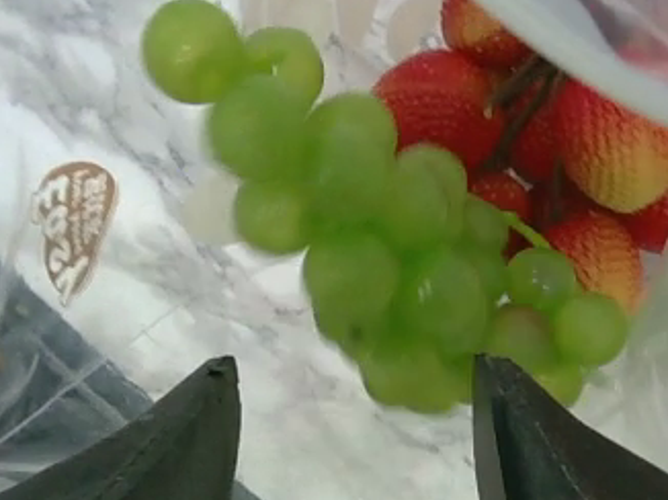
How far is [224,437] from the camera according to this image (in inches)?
5.40

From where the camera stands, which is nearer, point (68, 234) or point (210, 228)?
point (210, 228)

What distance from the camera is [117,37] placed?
1.246 ft

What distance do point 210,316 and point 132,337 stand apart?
4.5cm

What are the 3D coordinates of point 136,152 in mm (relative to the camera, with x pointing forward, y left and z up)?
(377, 90, 44)

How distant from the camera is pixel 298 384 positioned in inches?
13.44

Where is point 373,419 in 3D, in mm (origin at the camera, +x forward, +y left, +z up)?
(326, -17, -69)

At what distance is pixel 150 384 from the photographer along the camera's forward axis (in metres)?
0.38

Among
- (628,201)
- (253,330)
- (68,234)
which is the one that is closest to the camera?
(628,201)

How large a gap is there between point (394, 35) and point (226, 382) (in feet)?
0.69

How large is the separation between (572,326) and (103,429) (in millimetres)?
267

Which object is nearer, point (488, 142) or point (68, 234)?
point (488, 142)

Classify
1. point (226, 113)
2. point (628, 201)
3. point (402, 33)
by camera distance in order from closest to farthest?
point (226, 113) → point (628, 201) → point (402, 33)

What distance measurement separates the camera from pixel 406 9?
316mm

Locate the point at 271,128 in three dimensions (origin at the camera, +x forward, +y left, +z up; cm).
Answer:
(14.8, 1.1, 2.2)

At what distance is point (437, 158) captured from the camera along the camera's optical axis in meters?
0.18

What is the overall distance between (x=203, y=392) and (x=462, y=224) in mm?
83

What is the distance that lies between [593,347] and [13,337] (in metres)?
0.32

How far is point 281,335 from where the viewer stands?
344 mm

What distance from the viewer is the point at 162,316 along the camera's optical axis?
1.222 feet

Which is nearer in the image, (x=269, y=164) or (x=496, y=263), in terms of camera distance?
(x=269, y=164)

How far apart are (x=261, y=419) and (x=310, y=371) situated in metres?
0.03

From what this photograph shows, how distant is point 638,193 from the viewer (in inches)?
8.50
